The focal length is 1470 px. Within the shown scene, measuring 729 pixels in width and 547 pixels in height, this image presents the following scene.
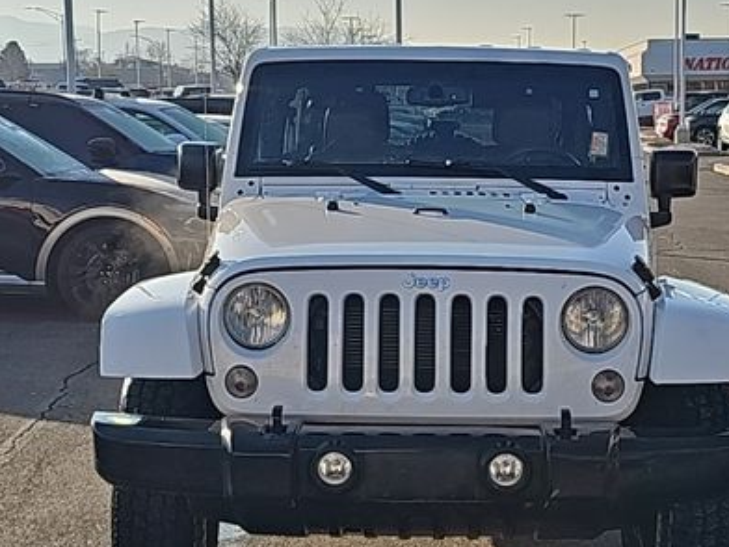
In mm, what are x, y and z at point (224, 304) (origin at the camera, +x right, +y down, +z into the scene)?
(-413, 91, 4363)

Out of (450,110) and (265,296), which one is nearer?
(265,296)

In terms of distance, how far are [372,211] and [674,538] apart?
59.4 inches

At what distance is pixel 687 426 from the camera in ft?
14.3

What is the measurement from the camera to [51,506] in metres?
6.21

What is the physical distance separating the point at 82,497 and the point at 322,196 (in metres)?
1.86

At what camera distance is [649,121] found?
52.2m

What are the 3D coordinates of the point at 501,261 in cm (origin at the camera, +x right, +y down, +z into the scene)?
(40, -4, 428)

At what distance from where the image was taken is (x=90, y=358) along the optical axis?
31.6ft

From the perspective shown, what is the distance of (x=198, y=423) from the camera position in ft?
14.1

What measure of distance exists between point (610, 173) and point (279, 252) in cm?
177

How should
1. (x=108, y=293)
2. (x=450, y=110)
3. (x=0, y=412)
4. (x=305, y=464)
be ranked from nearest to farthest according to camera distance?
(x=305, y=464), (x=450, y=110), (x=0, y=412), (x=108, y=293)

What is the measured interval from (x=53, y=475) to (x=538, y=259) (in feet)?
10.6

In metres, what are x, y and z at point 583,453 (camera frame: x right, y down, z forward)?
(0.61, 0.50, 4.05)

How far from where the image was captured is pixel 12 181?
11.1 metres

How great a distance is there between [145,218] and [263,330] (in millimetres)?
6731

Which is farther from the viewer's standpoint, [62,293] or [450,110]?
[62,293]

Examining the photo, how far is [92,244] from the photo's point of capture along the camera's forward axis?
36.2 feet

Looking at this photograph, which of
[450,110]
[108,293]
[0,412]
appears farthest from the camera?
[108,293]

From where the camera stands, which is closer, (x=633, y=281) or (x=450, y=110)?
(x=633, y=281)

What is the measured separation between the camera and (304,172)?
5.64 m

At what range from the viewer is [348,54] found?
5.96 m

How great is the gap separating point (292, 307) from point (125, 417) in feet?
1.93
